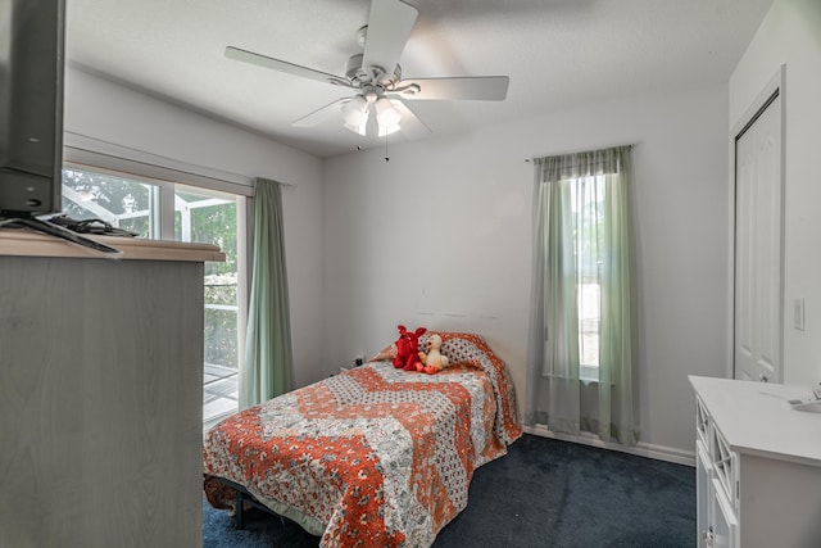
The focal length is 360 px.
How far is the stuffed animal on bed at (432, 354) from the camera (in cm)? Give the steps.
Edges: (433, 334), (433, 374)
Actual size ~ 31.5 cm
Size in the image = 374 - 334 = 40 px
Distance from the camera = focal length * actual size / size in the image = 360 * 31.5 / 40 = 283.5 cm
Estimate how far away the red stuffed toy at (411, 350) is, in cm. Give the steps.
Edges: (418, 327), (410, 370)
Actual size ~ 36.2 cm
Size in the image = sqrt((418 - 410)**2 + (370 - 327)**2) = 44 px
Distance from the camera = focal length * actual size / size in the image = 360 * 36.2 / 44 = 296.2 cm
